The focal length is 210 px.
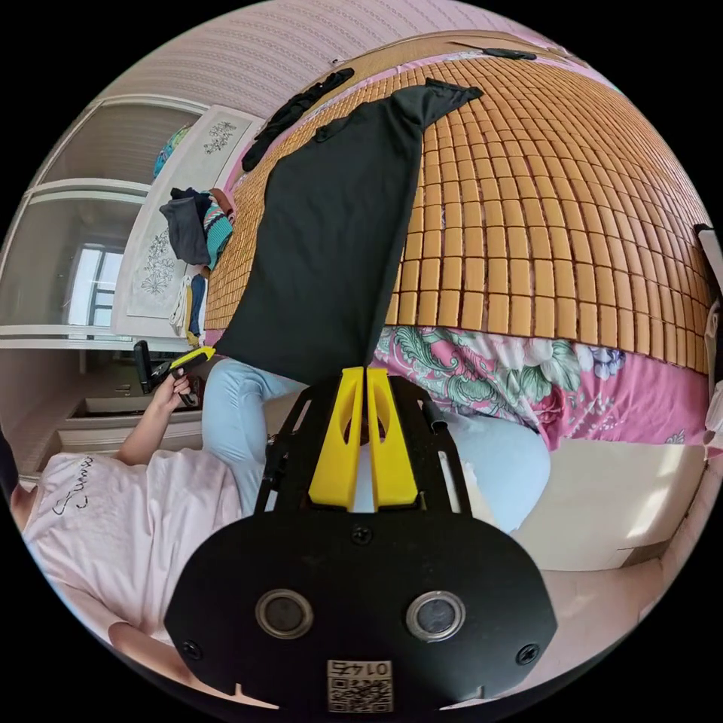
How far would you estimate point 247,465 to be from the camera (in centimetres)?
35.2

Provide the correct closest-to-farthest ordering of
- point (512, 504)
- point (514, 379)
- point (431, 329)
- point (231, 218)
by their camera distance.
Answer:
point (512, 504)
point (514, 379)
point (431, 329)
point (231, 218)

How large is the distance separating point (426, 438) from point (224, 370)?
0.643 meters

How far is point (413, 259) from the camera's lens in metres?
0.224

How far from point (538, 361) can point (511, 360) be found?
0.087 feet

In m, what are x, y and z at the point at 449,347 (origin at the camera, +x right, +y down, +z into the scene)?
(0.094, -0.023, 0.212)

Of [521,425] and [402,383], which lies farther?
[521,425]

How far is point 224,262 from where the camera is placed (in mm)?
666

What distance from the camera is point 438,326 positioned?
209 mm

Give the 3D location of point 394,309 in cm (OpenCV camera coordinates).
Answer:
(3.8, -7.0, 23.9)

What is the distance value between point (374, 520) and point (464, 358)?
0.631 feet

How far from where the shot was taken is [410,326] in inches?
9.11

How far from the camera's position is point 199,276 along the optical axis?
751 mm

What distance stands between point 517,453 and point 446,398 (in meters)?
0.101

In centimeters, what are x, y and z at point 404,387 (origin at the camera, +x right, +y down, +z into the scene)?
(2.1, 0.9, 10.0)

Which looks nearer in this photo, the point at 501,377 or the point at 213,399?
the point at 501,377

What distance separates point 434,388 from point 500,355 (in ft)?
0.256

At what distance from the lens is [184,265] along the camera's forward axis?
34.04 inches

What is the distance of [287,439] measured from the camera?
75mm

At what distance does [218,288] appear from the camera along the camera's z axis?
677mm

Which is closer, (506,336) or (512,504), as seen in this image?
(512,504)

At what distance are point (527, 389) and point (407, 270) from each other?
18.2 cm

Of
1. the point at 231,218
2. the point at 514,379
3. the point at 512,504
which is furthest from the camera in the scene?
the point at 231,218
